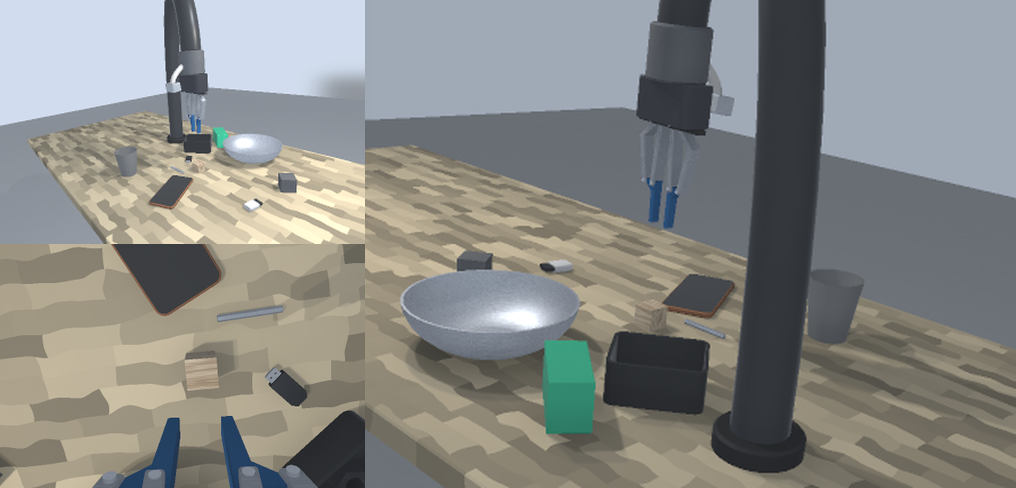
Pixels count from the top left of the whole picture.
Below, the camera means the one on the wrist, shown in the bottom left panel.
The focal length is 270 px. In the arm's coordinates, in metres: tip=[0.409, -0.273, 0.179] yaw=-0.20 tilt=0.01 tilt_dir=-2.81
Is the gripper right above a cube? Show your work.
Cube: pixel (201, 370)
Where the gripper would land: (200, 370)
Gap right in the picture ≈ 0.001 m
Gap up in the picture ≈ 0.000 m
Picture right, in the arm's axes = (cos(yaw), sin(yaw)) = (cos(-0.20), sin(-0.20)) = (0.980, -0.199)
Picture up, in the arm's axes = (-sin(yaw), cos(yaw)) = (0.199, 0.980)
Move = gap right × picture right + gap up × picture up = 0.001 × (0.980, -0.199) + 0.000 × (0.199, 0.980) = (0.001, 0.000) m
Goal = tip + move = (0.409, -0.273) + (0.001, 0.000) = (0.410, -0.273) m
Length of the move = √(0.001² + 0.000²) = 0.001 m
Lined up (within 0.02 m)? 0.001 < 0.02, so yes
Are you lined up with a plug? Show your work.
Plug: pixel (286, 386)
Where the gripper would land: (200, 370)
Gap right in the picture ≈ 0.083 m
Gap up in the picture ≈ -0.024 m
Picture right, in the arm's axes = (cos(yaw), sin(yaw)) = (cos(-0.20), sin(-0.20)) = (0.980, -0.199)
Picture up, in the arm's axes = (-sin(yaw), cos(yaw)) = (0.199, 0.980)
Move = gap right × picture right + gap up × picture up = 0.083 × (0.980, -0.199) + (-0.024) × (0.199, 0.980) = (0.077, -0.040) m
Goal = tip + move = (0.409, -0.273) + (0.077, -0.040) = (0.486, -0.313) m
Length of the move = √(0.077² + (-0.040)²) = 0.087 m
Lined up (within 0.02 m)? 0.087 ≥ 0.02, so no
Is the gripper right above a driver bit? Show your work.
Driver bit: pixel (250, 313)
Where the gripper would land: (200, 370)
Gap right in the picture ≈ 0.048 m
Gap up in the picture ≈ 0.049 m
Picture right, in the arm's axes = (cos(yaw), sin(yaw)) = (cos(-0.20), sin(-0.20)) = (0.980, -0.199)
Picture up, in the arm's axes = (-sin(yaw), cos(yaw)) = (0.199, 0.980)
Move = gap right × picture right + gap up × picture up = 0.048 × (0.980, -0.199) + 0.049 × (0.199, 0.980) = (0.057, 0.038) m
Goal = tip + move = (0.409, -0.273) + (0.057, 0.038) = (0.466, -0.235) m
Length of the move = √(0.057² + 0.038²) = 0.069 m
Lined up (within 0.02 m)? 0.069 ≥ 0.02, so no
